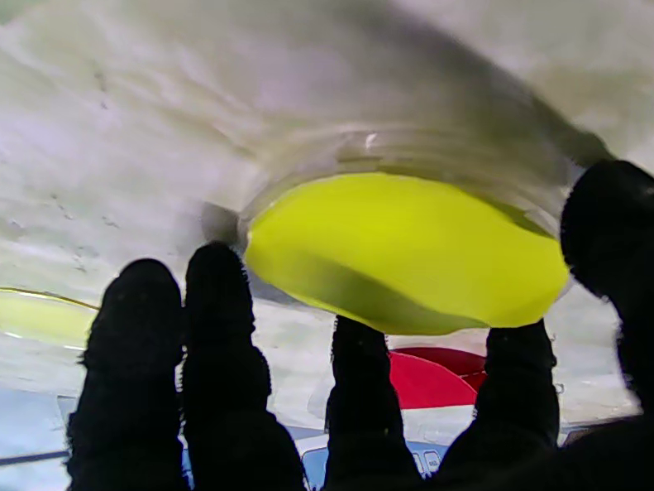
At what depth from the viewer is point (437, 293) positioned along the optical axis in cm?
11.5

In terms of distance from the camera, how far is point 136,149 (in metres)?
0.11

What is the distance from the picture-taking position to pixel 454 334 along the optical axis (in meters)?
0.21

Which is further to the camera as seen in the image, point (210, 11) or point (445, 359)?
point (445, 359)

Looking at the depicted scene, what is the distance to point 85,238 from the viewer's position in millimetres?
149

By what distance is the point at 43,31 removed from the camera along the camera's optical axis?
81 millimetres

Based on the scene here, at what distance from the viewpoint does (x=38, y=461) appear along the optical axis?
471 millimetres

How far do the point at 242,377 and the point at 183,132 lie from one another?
0.194ft

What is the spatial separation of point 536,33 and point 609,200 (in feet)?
0.10

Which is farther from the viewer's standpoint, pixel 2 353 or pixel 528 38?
pixel 2 353

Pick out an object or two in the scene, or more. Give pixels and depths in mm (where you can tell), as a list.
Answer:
- yellow filter paper (401, 249)
- culture dish (409, 155): 100 mm

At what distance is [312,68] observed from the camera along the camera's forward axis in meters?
0.08

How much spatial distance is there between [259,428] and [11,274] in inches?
5.30

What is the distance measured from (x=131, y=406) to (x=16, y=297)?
139 millimetres

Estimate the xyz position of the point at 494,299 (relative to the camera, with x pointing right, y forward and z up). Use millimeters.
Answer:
(43, 114, -14)

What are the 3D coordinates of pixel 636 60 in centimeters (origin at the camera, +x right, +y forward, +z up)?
(5.4, 7.4, 3.2)

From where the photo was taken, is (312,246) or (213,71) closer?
(213,71)

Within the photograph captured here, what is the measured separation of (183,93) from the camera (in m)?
0.09
